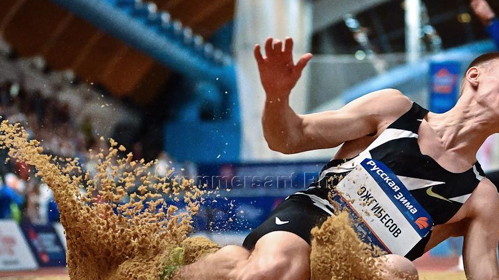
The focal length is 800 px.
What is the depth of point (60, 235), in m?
10.492
